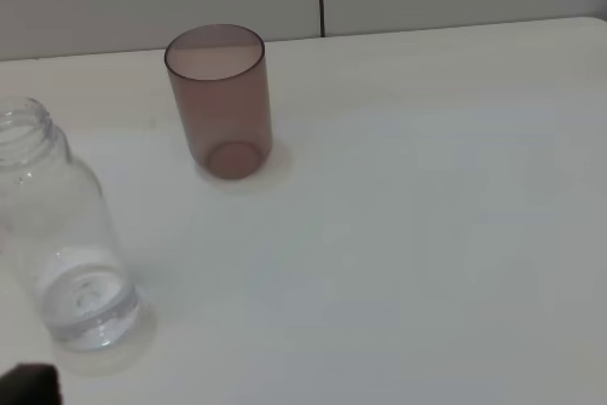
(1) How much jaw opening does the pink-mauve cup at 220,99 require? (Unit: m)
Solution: about 0.064 m
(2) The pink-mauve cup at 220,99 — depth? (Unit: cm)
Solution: about 49.7 cm
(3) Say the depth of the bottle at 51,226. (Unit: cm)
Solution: about 38.5 cm
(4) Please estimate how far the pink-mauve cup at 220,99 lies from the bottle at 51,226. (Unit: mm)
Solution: about 158 mm
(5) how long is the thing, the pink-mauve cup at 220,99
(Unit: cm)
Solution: about 11.2 cm
